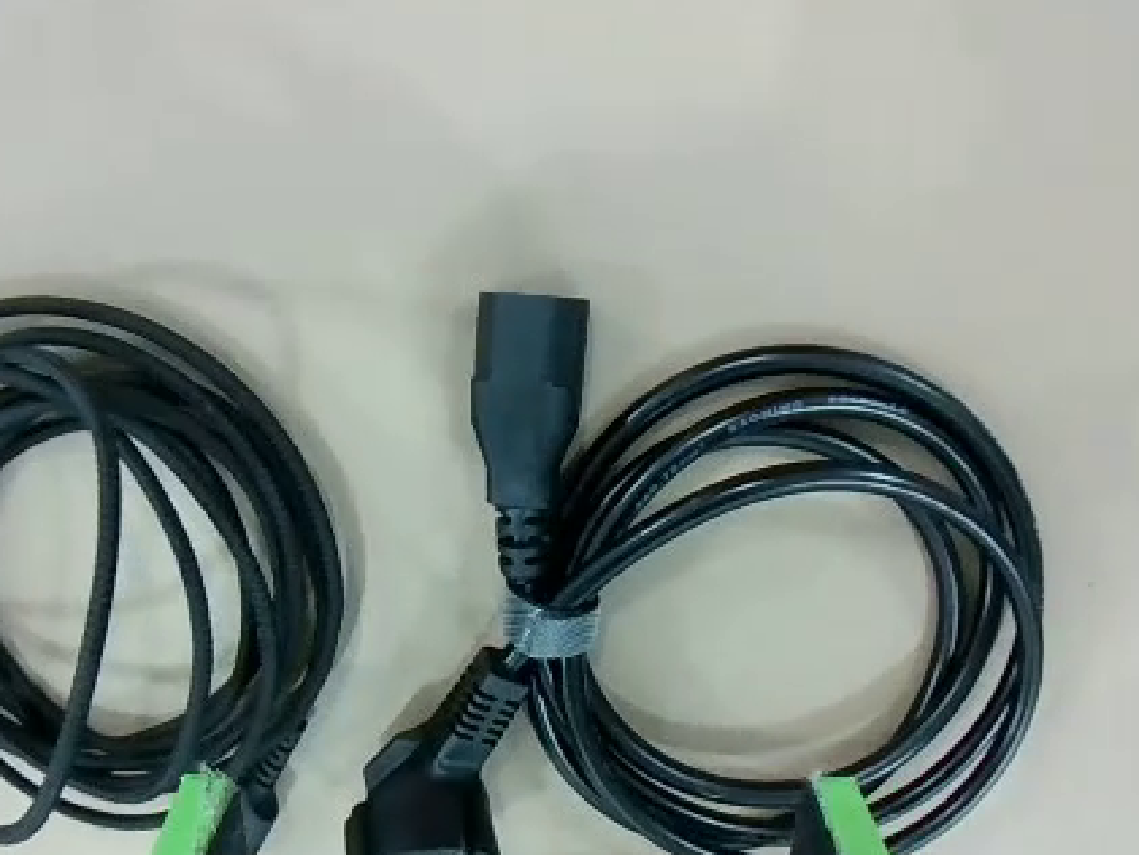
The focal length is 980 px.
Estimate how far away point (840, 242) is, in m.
0.197
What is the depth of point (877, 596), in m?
0.224
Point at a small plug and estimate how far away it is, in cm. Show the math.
Position in the image: (531, 336)
Opposite edges: (511, 587), (534, 295)
Size in the image = √((534 − 511)² + (587 − 295)²) = 293 px
Real size ≈ 6.2 cm
Distance from the camera = focal length × real size / size in the image = 980 × 6.2 / 293 = 20.7 cm
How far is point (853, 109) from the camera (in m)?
0.187
